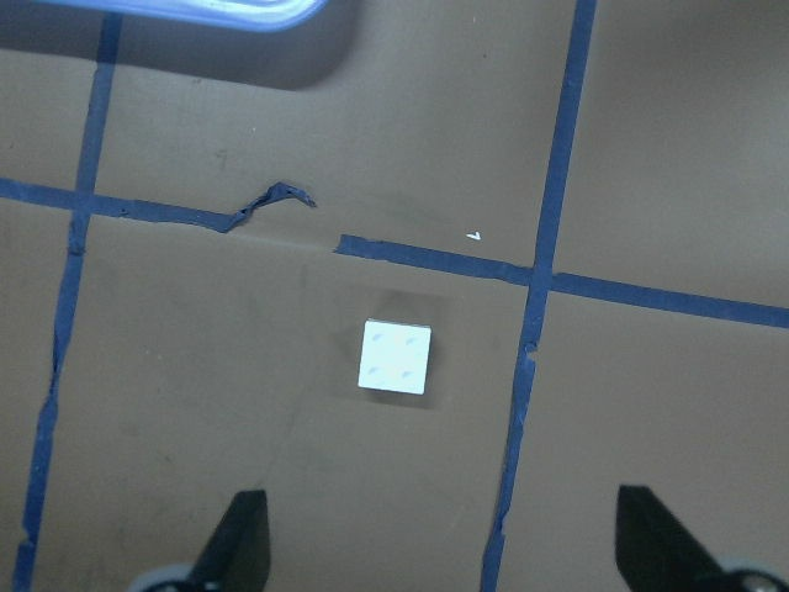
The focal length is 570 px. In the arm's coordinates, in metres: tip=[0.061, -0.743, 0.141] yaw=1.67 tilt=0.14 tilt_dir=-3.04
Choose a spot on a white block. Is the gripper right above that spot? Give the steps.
White block: at (396, 348)
Where the gripper would land: (421, 417)
Error right in the image ≈ -0.012 m
Error up in the image ≈ 0.037 m
Image right, in the arm's axes = (cos(yaw), sin(yaw)) = (cos(1.67), sin(1.67)) = (-0.099, 0.995)
Image up, in the arm's axes = (-sin(yaw), cos(yaw)) = (-0.995, -0.099)
Move = error right * image right + error up * image up = -0.012 * (-0.099, 0.995) + 0.037 * (-0.995, -0.099) = (-0.036, -0.016) m
Goal = tip + move = (0.061, -0.743) + (-0.036, -0.016) = (0.025, -0.759) m
Length of the move = sqrt((-0.036)^2 + (-0.016)^2) = 0.039 m
Lined up (within 0.02 m)? 0.039 >= 0.02, so no
